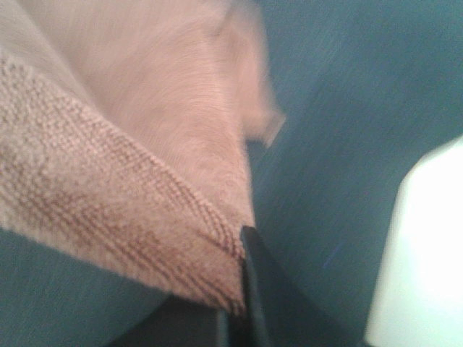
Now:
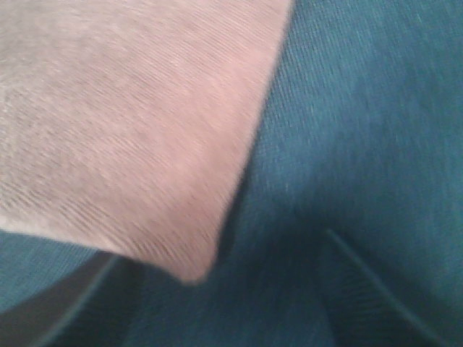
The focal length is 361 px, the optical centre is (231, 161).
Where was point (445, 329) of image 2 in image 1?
on the gripper
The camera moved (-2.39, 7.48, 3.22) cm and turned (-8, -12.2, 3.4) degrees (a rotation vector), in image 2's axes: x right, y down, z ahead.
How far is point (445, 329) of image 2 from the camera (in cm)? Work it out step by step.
Match in image 1: it moves with the camera, so can't triangulate
Depth by eye ≈ 7.0 cm
